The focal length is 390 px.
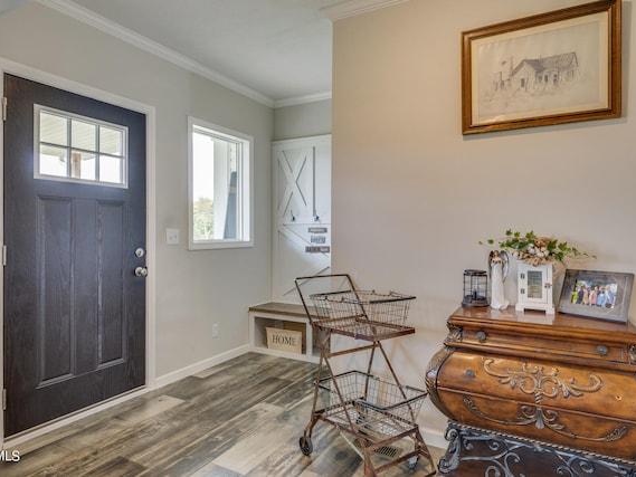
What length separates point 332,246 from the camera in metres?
2.55

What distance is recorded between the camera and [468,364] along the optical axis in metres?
1.70

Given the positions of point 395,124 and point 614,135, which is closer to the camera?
point 614,135

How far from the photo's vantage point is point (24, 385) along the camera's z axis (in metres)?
2.28

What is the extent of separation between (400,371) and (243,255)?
85.1 inches

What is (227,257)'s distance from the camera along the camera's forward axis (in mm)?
3769

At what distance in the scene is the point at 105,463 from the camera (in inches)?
81.6

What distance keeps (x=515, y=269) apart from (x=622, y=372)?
66cm

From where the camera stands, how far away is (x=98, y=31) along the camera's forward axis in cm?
264

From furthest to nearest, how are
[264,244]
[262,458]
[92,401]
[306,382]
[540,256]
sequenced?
[264,244] → [306,382] → [92,401] → [262,458] → [540,256]

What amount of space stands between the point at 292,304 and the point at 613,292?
3.01 m

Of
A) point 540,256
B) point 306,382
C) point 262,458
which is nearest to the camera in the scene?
point 540,256

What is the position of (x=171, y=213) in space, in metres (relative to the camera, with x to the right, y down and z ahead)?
(-1.19, -0.20, 3.18)

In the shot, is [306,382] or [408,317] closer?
[408,317]

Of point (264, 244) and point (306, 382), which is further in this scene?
point (264, 244)

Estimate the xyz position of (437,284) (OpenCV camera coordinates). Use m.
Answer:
(0.68, 0.26, 2.21)

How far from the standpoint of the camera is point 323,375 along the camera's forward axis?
3277 mm

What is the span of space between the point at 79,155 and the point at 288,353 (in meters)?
2.47

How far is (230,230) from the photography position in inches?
157

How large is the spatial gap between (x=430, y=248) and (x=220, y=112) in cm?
245

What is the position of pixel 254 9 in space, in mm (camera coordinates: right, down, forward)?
(-409, -1472, 2515)

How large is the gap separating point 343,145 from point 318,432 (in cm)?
180

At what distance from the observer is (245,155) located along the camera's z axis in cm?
402
